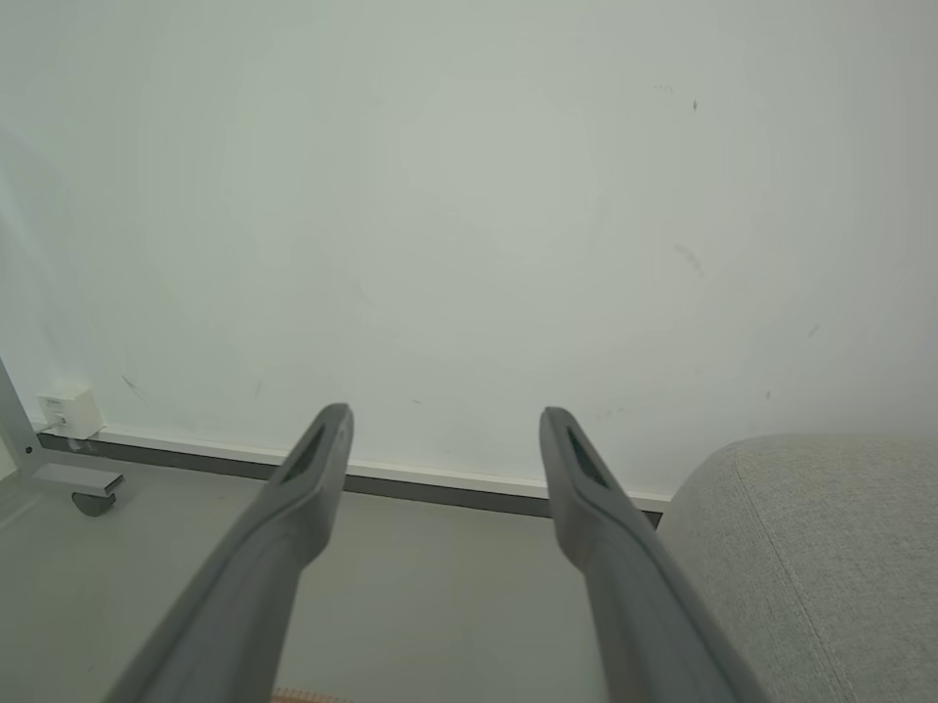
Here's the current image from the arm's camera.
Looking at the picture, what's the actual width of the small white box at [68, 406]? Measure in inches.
3.6 in

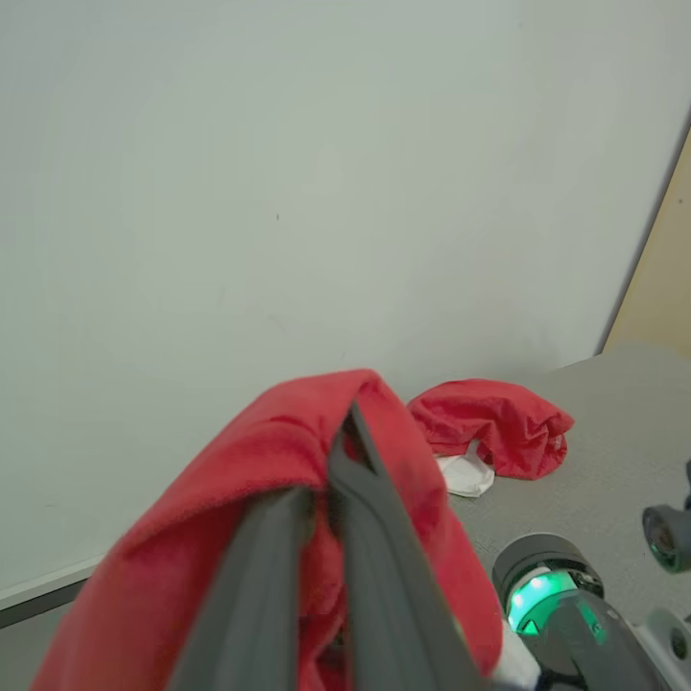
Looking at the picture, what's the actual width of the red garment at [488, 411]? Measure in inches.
3.8 in

